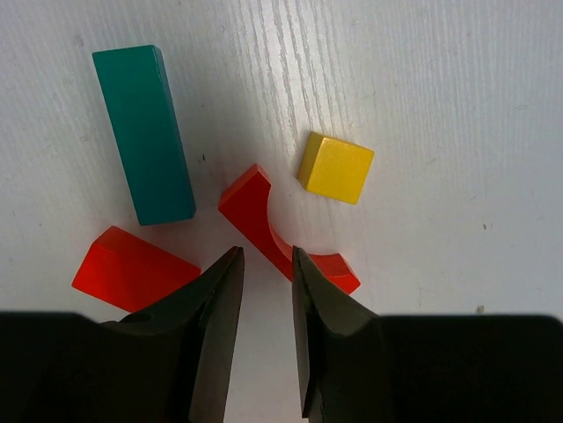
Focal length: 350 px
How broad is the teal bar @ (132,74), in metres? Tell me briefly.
That'd be about 0.03 metres.
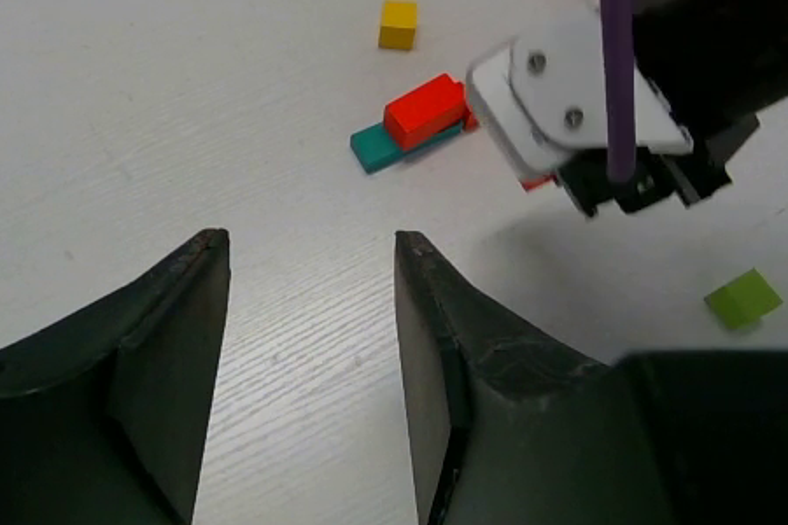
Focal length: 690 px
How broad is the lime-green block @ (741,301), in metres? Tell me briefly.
That'd be about 0.03 metres.
